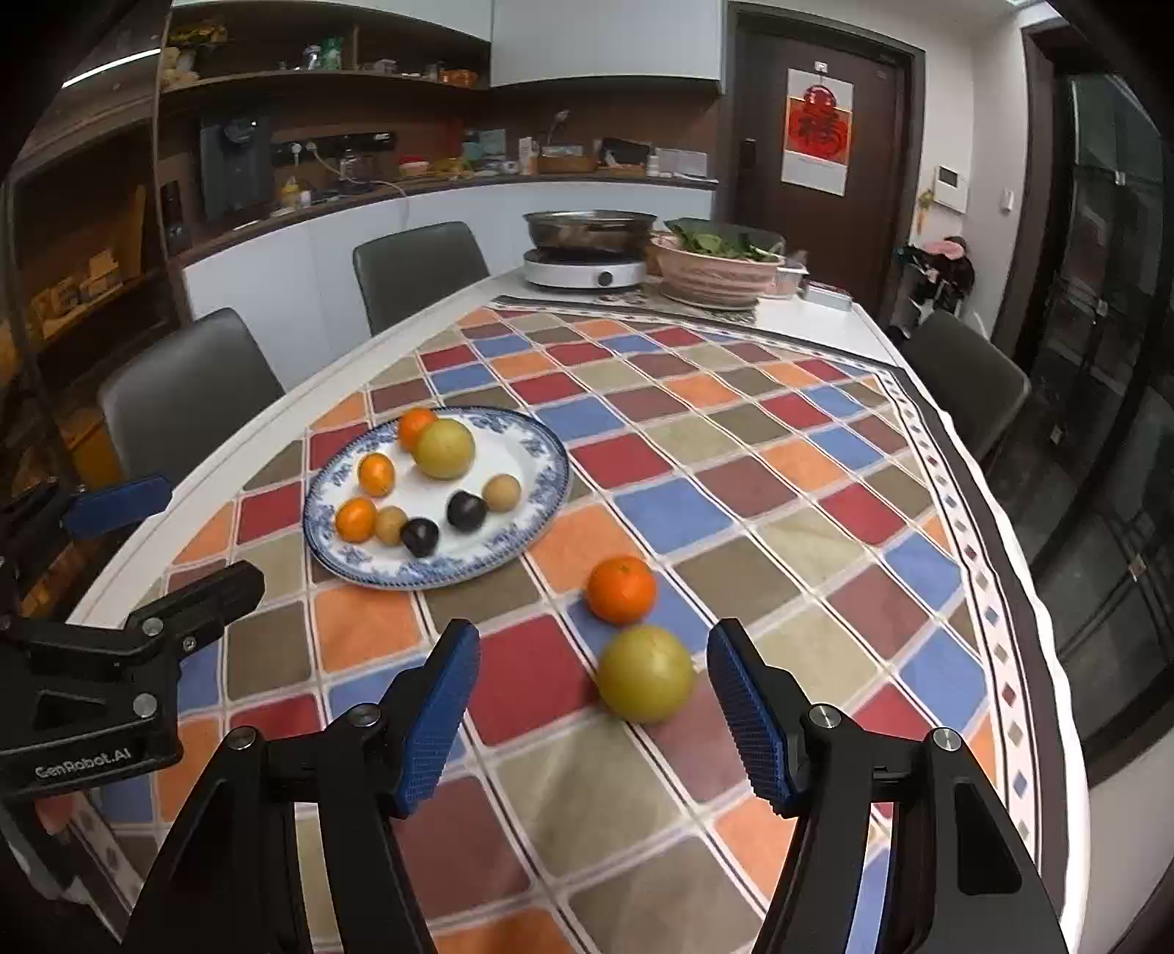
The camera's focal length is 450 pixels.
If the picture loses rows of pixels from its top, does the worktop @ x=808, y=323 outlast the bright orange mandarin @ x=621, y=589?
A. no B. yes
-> A
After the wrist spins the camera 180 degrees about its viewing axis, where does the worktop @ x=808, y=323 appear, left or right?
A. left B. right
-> A
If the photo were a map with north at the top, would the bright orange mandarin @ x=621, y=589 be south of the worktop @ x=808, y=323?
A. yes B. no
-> A
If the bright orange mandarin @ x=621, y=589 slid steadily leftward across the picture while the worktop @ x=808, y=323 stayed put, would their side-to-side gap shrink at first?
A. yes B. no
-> B
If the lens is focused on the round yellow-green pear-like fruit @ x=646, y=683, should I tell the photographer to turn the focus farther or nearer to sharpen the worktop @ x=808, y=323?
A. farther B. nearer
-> A
